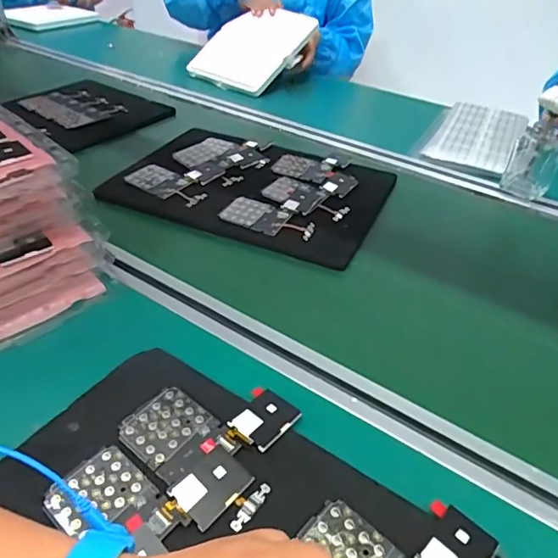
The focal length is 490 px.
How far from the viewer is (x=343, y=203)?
64.2 centimetres

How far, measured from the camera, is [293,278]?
55.7 centimetres

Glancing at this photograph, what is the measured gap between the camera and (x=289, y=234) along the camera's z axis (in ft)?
1.908

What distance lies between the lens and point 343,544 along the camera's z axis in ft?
0.979

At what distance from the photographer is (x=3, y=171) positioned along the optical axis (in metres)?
0.407

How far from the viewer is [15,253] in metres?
0.440

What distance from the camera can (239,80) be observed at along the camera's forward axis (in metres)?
1.242

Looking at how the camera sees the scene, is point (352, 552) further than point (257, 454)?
No

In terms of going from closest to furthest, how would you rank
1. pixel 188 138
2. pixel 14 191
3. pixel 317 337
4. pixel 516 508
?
pixel 516 508, pixel 14 191, pixel 317 337, pixel 188 138

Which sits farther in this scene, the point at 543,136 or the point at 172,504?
the point at 543,136

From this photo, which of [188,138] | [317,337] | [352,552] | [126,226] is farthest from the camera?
[188,138]

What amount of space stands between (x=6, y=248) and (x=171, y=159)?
0.332 meters

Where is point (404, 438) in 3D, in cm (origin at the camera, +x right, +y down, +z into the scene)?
(9.7, 12.4, 37.8)

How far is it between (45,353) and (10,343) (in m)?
0.030

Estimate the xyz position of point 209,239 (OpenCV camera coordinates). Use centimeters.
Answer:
(-8.5, -4.8, 59.4)

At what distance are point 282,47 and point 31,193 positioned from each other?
3.139ft

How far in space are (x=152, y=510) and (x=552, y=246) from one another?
0.587m

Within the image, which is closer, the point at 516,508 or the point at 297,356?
the point at 516,508

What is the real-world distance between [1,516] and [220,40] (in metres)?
1.136

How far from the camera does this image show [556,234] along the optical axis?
25.26 inches

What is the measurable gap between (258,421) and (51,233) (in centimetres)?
26.7

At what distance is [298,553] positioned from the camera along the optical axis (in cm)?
24.7

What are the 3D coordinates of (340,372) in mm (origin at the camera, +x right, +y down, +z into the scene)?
(54, 83, 429)
